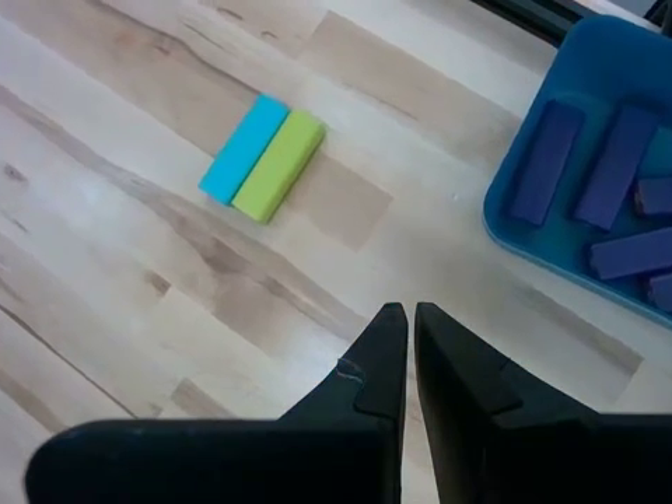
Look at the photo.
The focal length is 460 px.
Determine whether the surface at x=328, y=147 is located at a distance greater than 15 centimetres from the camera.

yes

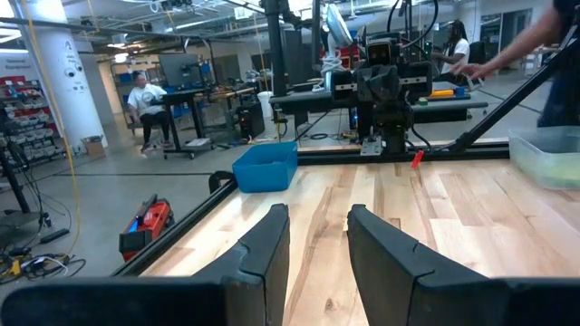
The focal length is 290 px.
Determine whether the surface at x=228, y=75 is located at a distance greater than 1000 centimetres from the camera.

no

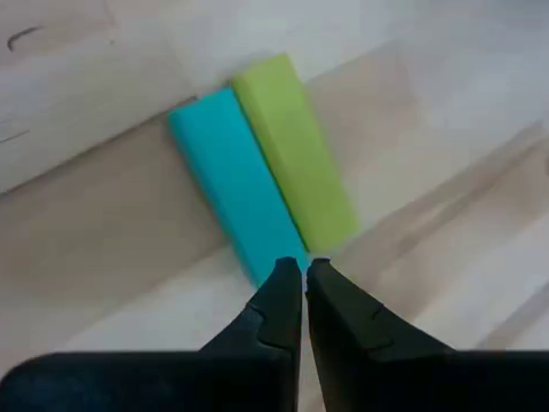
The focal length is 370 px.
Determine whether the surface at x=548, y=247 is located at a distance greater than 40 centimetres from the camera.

no

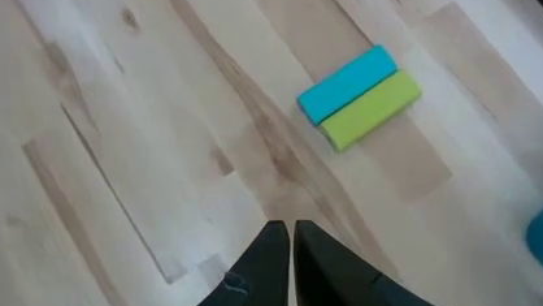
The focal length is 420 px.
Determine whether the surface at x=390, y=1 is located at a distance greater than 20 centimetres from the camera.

yes

